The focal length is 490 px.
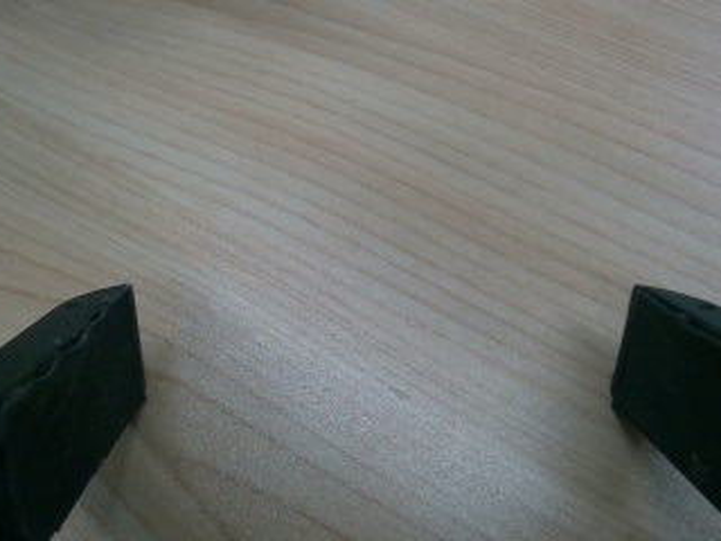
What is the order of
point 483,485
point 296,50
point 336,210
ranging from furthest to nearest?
1. point 296,50
2. point 336,210
3. point 483,485

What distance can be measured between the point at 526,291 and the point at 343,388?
4.4 centimetres

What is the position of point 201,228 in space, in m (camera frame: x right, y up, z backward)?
(-0.036, 0.010, -0.110)

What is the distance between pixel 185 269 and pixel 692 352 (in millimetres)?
92

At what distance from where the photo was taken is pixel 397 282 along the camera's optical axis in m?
0.106

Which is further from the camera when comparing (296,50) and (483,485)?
(296,50)

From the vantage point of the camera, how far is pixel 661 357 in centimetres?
7.5

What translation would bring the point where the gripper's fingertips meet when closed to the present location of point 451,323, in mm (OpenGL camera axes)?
(16, -4, 10)

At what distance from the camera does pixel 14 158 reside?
11.7 centimetres

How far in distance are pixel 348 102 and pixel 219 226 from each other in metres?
0.049

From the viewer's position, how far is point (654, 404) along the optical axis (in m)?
0.077

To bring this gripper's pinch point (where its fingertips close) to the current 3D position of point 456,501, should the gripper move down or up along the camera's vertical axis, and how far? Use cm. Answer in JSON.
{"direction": "down", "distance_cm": 3.4}

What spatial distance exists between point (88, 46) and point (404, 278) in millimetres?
114

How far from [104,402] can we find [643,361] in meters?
0.083

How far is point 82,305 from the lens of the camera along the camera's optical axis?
72mm

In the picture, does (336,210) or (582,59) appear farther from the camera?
(582,59)

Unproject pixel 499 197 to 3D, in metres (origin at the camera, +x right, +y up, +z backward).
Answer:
(0.032, 0.017, -0.117)

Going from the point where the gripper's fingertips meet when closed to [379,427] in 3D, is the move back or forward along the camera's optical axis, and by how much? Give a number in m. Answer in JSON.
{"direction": "back", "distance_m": 0.020}

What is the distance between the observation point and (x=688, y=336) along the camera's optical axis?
7.0cm

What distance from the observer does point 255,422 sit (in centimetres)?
9.2

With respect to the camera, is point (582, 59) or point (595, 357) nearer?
point (595, 357)

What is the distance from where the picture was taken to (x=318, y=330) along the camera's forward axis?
101 millimetres

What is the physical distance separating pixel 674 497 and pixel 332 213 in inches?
3.36

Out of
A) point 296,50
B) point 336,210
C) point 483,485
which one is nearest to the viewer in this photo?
point 483,485

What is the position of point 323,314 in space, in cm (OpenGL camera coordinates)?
(-0.8, -0.9, -10.2)

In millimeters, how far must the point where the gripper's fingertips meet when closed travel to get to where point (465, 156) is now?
43

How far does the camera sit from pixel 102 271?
10.5 centimetres
